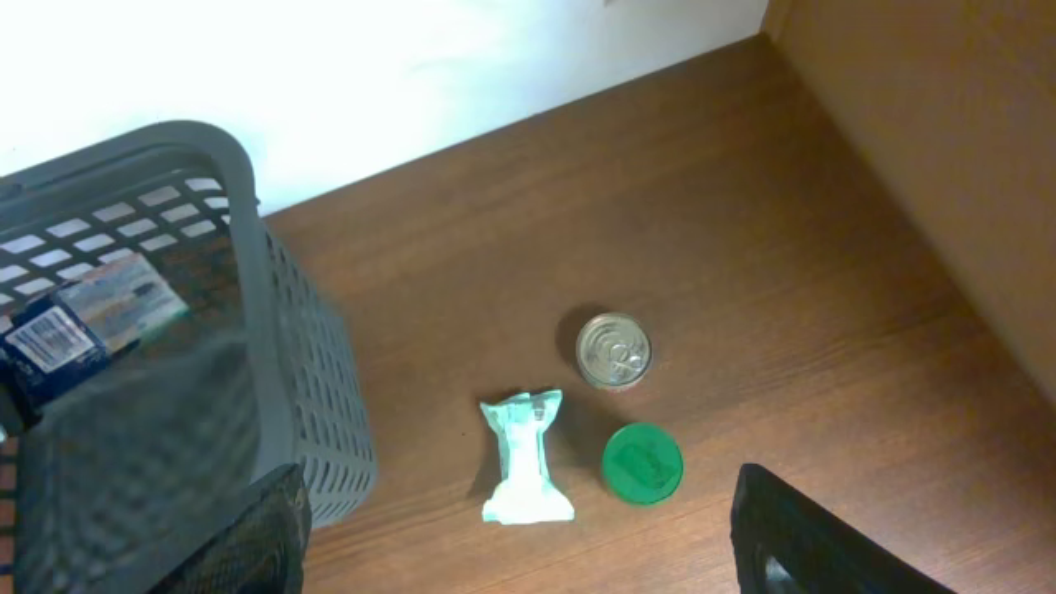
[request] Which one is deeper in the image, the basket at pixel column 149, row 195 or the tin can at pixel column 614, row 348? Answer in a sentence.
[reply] Comparing how far the tin can at pixel column 614, row 348 and the basket at pixel column 149, row 195 are from the camera, the farther is the tin can.
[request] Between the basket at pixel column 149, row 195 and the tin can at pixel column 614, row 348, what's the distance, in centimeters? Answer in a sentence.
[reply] Between the basket at pixel column 149, row 195 and the tin can at pixel column 614, row 348, the distance is 42 cm.
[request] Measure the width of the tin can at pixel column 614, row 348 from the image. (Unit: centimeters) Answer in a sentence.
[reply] The estimated width of the tin can at pixel column 614, row 348 is 7 cm.
